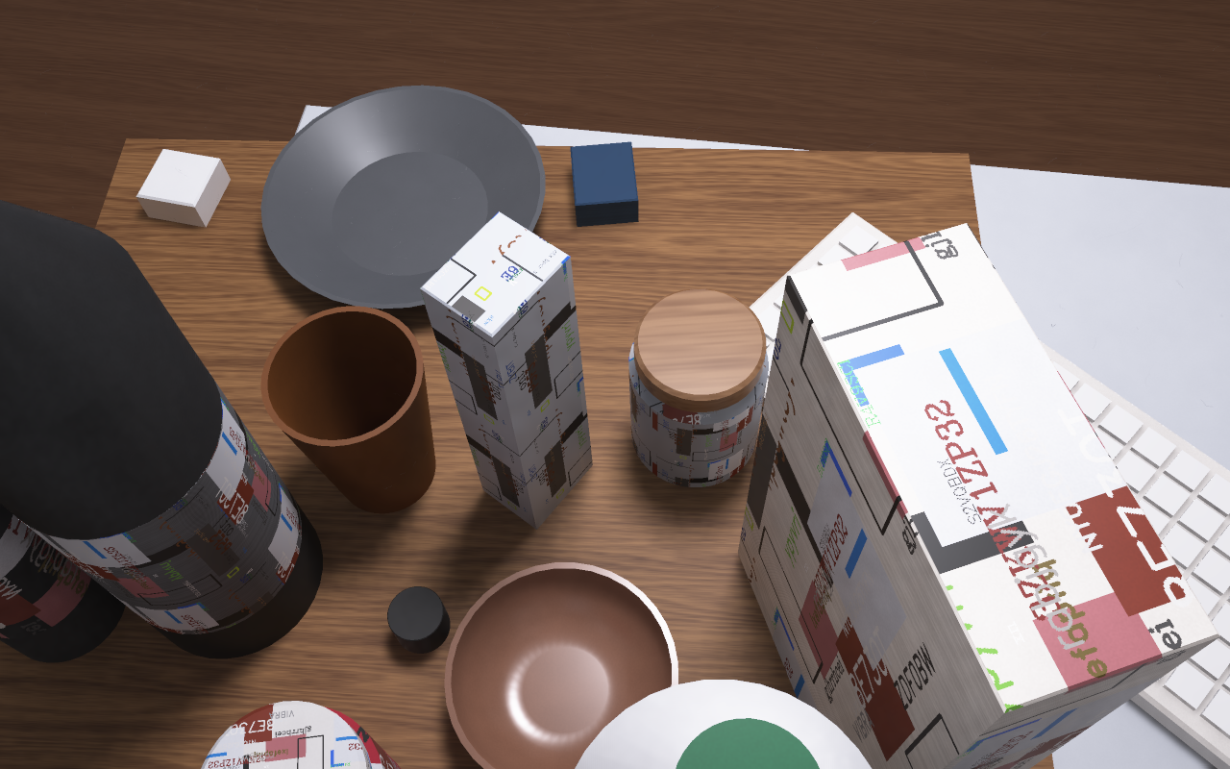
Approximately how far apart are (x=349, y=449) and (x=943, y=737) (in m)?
0.279

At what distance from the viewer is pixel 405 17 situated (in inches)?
64.83

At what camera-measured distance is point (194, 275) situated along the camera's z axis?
66.7cm

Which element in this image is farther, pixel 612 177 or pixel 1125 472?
pixel 612 177

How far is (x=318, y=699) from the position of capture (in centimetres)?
54.0

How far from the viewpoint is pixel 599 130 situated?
1.528m

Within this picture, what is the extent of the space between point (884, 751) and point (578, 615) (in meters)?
0.181

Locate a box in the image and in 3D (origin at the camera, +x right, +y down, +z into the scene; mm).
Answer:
(947, 521), at (93, 38, 316)

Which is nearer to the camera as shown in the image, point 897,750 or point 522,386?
point 897,750

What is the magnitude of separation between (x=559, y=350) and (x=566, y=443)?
0.081 m

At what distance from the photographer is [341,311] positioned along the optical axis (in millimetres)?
530

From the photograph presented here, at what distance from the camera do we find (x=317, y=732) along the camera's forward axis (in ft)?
1.430

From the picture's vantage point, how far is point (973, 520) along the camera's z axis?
31.6 cm

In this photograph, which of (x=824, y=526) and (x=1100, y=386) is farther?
(x=1100, y=386)

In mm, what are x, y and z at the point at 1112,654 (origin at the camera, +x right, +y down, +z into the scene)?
(131, 71, 297)

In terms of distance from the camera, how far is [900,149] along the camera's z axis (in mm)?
1496

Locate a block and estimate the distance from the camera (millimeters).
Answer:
(184,187), 672 millimeters

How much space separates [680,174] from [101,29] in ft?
4.282

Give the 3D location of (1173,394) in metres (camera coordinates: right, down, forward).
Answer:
(0.302, 0.005, 0.609)
